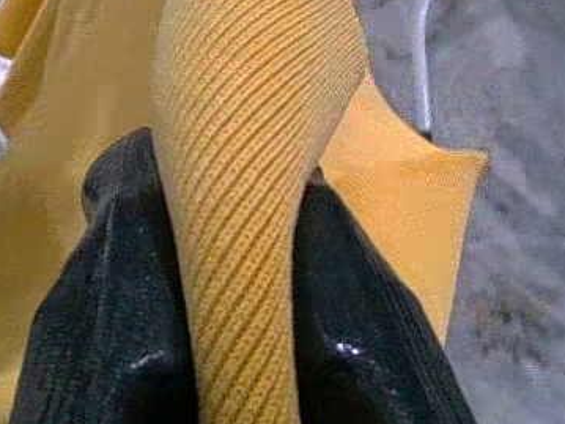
| camera-to-cloth at <247, 145> distance | 0.061 m |
| pixel <282, 390> depth (from camera) | 0.059 m |
| range pixel <331, 59> to the cloth at <247, 145> | 0.017 m |
